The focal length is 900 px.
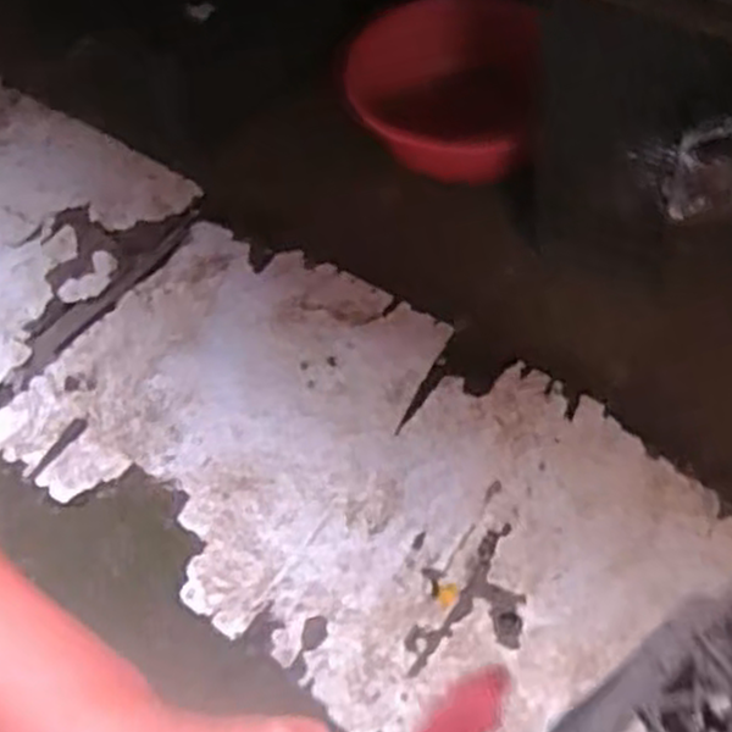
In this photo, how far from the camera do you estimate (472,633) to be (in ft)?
4.285

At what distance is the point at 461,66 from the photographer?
70.78 inches

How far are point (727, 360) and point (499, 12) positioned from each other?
2.568 feet

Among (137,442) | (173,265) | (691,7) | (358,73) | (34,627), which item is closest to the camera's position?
(34,627)

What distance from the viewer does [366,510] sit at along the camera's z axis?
1.410 meters

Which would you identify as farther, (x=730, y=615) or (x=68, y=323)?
(x=68, y=323)

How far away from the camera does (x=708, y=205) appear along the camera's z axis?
151.5cm

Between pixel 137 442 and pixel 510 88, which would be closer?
pixel 137 442

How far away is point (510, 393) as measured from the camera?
147.9 centimetres

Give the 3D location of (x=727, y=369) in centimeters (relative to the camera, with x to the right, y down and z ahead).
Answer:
(57.5, 0.0, 143.6)

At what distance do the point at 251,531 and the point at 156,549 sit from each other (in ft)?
0.458

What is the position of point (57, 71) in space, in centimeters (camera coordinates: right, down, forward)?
(-73.2, -69.8, 207.7)

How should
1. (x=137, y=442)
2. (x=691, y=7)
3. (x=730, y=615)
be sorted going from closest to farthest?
(x=730, y=615)
(x=691, y=7)
(x=137, y=442)

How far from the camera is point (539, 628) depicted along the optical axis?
129.9 centimetres

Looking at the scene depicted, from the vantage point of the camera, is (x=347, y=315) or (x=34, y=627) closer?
(x=34, y=627)

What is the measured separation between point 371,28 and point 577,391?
2.790 feet

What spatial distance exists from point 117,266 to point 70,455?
390 millimetres

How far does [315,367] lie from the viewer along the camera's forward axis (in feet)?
5.072

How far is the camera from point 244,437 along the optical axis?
4.941 feet

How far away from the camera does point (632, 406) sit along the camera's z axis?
144.8 centimetres

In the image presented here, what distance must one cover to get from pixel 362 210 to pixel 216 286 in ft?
1.434

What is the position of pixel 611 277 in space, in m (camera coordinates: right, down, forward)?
(0.413, -0.151, 1.493)

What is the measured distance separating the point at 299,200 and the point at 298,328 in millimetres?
508
